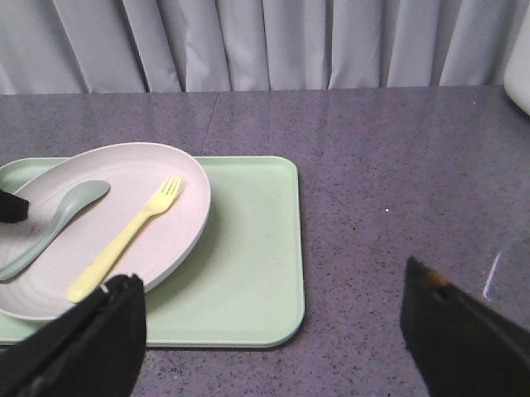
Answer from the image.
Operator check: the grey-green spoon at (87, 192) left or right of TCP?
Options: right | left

left

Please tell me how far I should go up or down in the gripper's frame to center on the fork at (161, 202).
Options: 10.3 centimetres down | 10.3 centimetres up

10.3 centimetres down

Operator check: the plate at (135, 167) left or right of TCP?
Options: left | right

left

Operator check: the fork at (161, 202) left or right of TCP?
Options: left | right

left

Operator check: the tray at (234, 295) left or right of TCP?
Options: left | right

left

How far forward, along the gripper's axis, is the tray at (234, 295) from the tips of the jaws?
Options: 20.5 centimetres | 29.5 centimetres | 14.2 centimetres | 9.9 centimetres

20.5 centimetres

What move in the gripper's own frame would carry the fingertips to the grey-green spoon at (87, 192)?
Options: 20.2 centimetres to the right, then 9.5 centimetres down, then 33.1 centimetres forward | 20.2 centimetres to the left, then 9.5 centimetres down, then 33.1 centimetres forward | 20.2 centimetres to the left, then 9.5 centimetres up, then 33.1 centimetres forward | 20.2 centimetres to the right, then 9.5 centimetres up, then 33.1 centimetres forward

20.2 centimetres to the left, then 9.5 centimetres down, then 33.1 centimetres forward

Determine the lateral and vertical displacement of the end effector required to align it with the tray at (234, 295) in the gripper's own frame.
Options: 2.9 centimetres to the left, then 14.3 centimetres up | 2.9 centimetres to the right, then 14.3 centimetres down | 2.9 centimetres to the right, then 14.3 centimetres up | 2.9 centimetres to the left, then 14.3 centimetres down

2.9 centimetres to the left, then 14.3 centimetres down

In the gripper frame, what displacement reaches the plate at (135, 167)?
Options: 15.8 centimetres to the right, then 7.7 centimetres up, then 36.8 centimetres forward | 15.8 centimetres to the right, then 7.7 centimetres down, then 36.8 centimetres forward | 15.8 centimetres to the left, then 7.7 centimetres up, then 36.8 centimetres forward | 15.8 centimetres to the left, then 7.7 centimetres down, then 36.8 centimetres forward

15.8 centimetres to the left, then 7.7 centimetres down, then 36.8 centimetres forward

